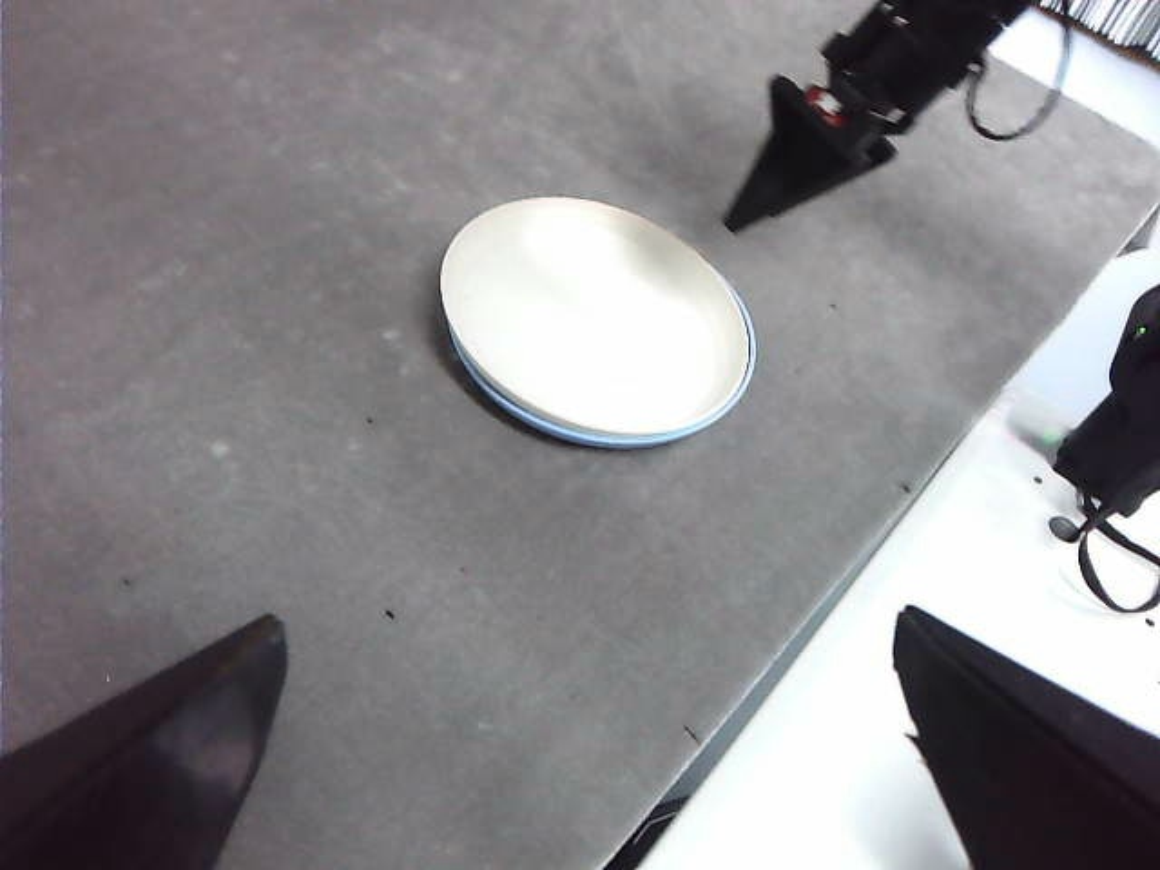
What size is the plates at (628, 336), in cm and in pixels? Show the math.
Physical size ≈ 20.5 cm
Edges: (439, 273), (751, 377)
Size in the image = sqrt((751 - 439)^2 + (377 - 273)^2) = 329 px
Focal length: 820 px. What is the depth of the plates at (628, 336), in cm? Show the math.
Depth = focal length * physical size / size in the image = 820 * 20.5 / 329 = 51.1 cm
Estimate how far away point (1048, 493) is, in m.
0.53
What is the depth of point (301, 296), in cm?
52.5
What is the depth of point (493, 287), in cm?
53.0
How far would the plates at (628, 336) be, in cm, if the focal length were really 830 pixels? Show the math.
Depth = focal length * physical size / size in the image = 830 * 20.5 / 329 = 51.7 cm
